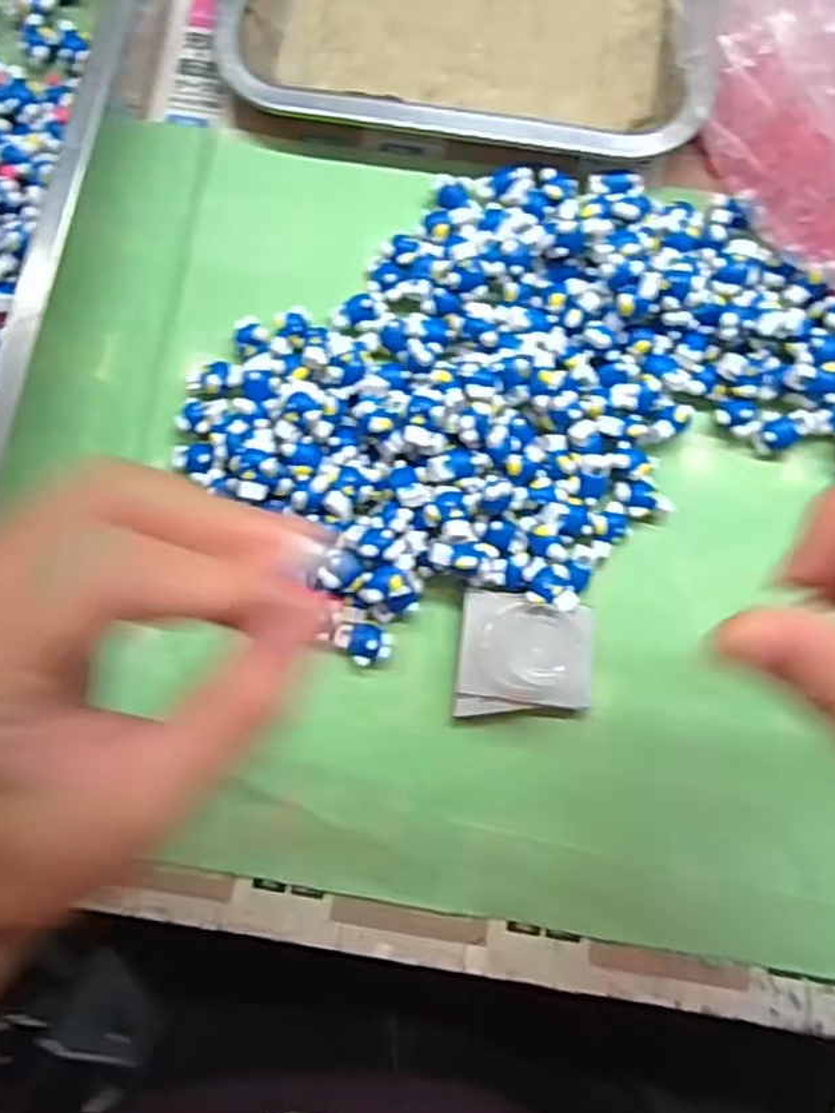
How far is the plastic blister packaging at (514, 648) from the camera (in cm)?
28.9
